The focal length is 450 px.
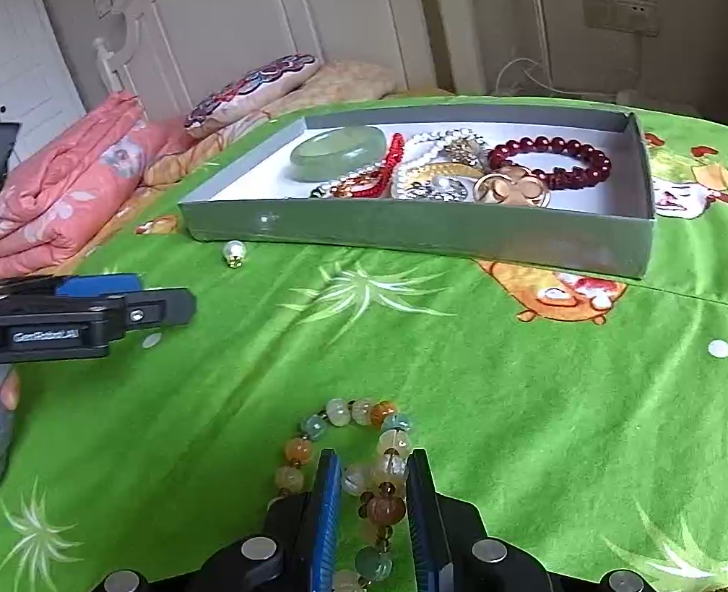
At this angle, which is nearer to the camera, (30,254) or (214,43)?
(30,254)

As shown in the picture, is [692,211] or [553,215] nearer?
[553,215]

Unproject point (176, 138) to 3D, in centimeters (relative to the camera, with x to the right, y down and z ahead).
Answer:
(-54.8, -48.0, 118.1)

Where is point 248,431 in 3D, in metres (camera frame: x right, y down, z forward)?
(-0.046, 0.052, 0.165)

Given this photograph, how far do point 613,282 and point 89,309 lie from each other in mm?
228

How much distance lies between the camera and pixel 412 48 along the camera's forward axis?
1021 millimetres

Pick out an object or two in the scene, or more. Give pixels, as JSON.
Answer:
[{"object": "multicolour bead bracelet", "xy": [351, 457]}]

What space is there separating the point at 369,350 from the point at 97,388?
15.6cm

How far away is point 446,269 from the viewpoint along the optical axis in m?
0.214

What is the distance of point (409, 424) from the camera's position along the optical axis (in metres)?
0.148

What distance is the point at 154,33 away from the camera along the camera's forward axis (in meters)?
1.316

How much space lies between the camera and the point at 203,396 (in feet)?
0.611

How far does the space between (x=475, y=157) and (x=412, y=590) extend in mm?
270

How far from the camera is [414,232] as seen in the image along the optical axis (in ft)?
0.729

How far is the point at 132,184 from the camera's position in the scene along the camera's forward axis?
1.093m

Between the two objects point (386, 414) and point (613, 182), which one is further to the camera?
point (613, 182)

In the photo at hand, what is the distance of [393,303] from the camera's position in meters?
0.205

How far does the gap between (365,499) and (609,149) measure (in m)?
0.290
